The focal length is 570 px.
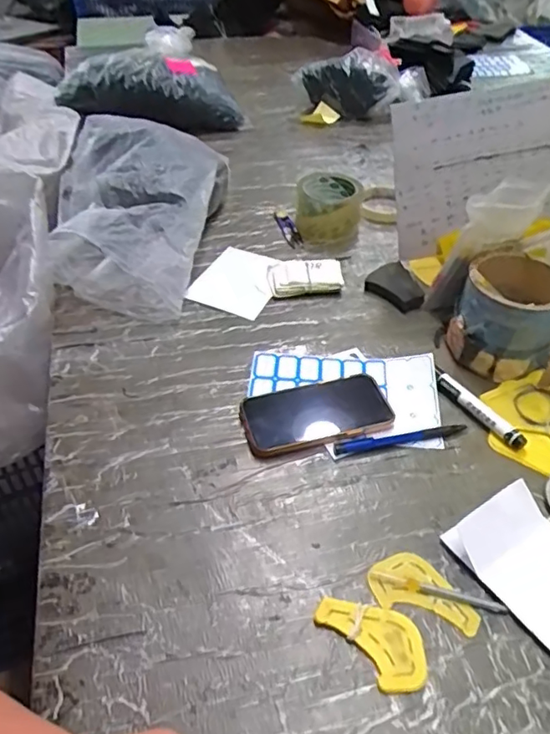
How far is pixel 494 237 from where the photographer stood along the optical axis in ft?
2.093

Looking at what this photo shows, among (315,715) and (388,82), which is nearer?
(315,715)

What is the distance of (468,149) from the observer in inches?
27.04

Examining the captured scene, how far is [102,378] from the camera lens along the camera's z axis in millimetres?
619

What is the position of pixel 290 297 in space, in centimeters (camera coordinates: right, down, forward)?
(2.0, -9.0, 73.8)

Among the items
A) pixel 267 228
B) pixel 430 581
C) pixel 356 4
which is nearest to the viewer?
pixel 430 581

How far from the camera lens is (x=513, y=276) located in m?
0.643

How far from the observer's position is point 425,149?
0.687 meters

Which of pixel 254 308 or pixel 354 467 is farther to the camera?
pixel 254 308

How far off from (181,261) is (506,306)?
0.380 metres

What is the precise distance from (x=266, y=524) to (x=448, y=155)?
1.612 feet

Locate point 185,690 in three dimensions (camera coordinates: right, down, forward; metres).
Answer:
(-0.062, 0.227, 0.400)

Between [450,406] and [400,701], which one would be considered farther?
[450,406]

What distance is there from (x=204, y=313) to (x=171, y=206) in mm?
146

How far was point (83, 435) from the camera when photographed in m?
0.560

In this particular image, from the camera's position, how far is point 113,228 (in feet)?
2.175

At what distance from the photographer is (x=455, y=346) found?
64.2 centimetres

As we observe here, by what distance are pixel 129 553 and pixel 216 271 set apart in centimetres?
41.6

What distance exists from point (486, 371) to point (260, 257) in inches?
13.19

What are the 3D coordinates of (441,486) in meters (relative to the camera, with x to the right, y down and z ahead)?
(0.156, 0.111, 0.533)

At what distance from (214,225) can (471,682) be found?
2.232 ft

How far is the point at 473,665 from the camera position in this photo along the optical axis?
0.418 metres

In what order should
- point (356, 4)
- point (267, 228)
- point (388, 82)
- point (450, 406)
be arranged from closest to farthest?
point (450, 406), point (267, 228), point (388, 82), point (356, 4)
